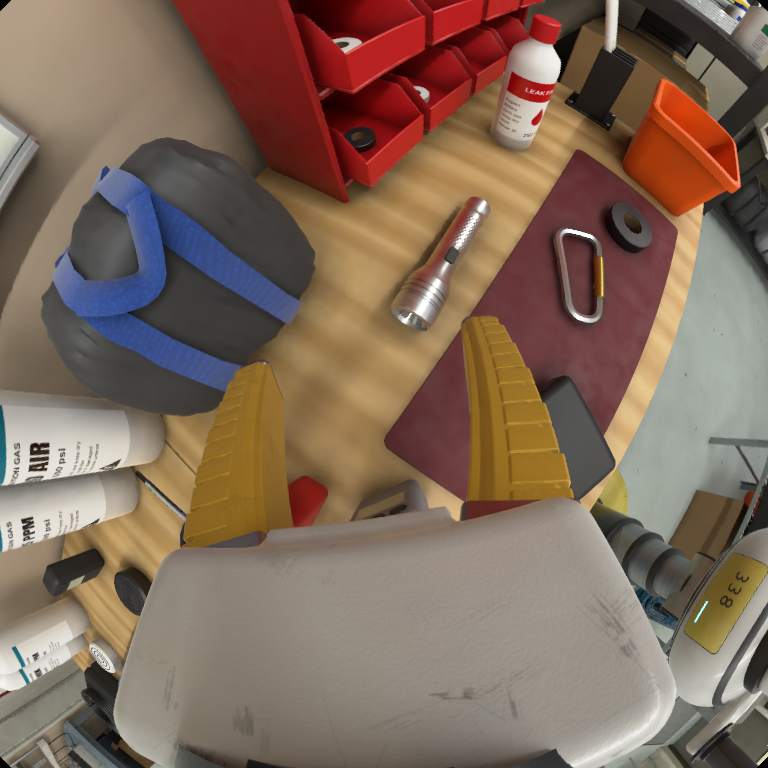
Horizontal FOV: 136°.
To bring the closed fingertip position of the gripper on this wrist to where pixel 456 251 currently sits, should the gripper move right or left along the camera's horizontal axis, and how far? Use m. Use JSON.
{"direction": "right", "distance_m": 0.079}

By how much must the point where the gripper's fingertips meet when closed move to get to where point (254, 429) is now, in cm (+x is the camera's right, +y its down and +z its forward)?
(-3.7, 2.7, -6.1)

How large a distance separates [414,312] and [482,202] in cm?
15.6

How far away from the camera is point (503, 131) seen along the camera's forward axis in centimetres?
30.6

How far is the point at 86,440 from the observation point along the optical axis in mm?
207

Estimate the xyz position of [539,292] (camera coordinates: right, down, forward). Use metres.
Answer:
(0.168, -0.099, 0.311)

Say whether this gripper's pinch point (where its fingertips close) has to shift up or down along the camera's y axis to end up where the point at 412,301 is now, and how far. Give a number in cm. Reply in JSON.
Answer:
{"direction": "up", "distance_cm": 6.2}

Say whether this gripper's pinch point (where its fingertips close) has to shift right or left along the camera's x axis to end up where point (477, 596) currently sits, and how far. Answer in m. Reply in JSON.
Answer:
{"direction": "right", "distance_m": 0.021}

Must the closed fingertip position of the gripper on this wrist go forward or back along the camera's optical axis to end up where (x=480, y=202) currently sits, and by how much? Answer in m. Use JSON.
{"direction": "forward", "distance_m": 0.131}

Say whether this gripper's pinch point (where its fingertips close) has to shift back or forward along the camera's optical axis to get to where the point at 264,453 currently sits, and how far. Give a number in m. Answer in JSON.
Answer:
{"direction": "back", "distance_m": 0.069}

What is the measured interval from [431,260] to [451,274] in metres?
0.024

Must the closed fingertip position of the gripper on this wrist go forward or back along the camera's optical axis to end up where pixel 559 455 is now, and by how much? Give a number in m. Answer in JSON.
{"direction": "back", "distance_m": 0.101}

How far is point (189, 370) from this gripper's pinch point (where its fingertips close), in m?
0.147

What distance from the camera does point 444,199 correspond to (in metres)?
0.332

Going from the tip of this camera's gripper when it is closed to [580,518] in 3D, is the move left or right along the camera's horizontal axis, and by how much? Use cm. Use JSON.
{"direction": "right", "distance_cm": 4.0}

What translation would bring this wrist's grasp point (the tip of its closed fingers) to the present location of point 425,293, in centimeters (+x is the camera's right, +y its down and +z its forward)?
(4.6, -7.0, 11.2)

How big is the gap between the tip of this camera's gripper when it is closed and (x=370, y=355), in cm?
15.6

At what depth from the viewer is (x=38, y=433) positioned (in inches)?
5.97

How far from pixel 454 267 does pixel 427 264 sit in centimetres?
2.7

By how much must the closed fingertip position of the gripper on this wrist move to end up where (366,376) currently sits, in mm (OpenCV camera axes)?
(-9, 4, 154)
